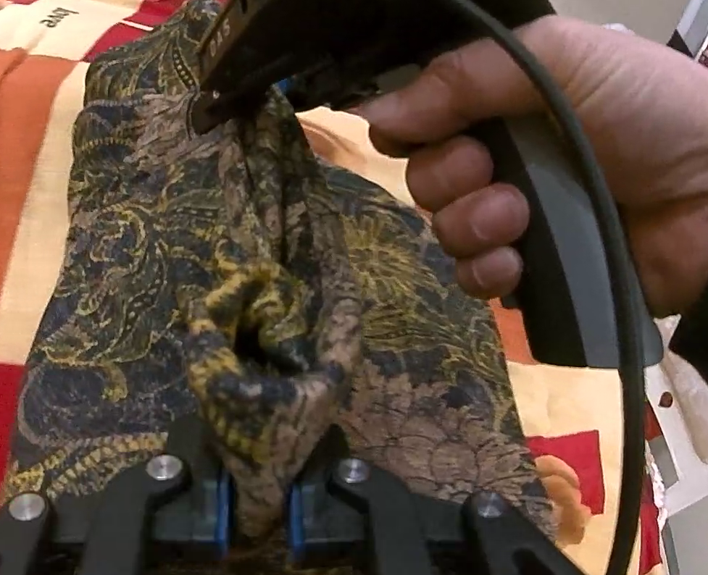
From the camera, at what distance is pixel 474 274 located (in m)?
0.13

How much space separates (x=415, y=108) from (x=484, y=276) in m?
0.05

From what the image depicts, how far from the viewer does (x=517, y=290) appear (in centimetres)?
12.3

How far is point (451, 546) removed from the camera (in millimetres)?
71

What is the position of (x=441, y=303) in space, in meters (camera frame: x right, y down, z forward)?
(0.065, 0.012, 0.322)

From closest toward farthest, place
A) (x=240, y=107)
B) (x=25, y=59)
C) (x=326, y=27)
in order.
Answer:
(x=326, y=27), (x=240, y=107), (x=25, y=59)

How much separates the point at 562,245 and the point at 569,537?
0.35 metres

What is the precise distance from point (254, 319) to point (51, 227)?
205 millimetres

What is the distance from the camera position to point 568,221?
0.11 meters

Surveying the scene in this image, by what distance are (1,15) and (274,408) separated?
0.44 meters

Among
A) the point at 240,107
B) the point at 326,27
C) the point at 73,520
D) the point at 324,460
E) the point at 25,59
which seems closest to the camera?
the point at 73,520

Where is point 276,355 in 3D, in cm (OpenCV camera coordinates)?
(-1.6, 1.5, 9.4)

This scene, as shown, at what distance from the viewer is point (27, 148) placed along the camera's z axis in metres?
0.23

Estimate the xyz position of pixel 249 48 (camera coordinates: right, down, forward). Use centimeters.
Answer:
(-3.0, -7.5, 12.2)

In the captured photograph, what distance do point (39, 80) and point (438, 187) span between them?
1.004 ft

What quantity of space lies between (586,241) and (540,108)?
36mm

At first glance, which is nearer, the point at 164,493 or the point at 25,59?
the point at 164,493

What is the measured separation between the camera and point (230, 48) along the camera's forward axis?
4.75 inches

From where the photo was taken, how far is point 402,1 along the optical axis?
3.77 inches

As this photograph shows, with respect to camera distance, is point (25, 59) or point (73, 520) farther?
point (25, 59)

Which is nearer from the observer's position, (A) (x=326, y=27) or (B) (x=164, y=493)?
(B) (x=164, y=493)

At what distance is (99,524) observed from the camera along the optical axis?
5.7cm

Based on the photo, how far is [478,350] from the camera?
309 millimetres
